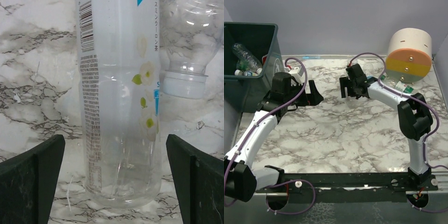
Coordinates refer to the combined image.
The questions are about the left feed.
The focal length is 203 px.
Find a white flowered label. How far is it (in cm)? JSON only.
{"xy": [120, 103], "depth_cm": 13.4}
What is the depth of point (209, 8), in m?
0.171
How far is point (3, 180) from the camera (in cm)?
7.3
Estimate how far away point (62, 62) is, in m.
0.196
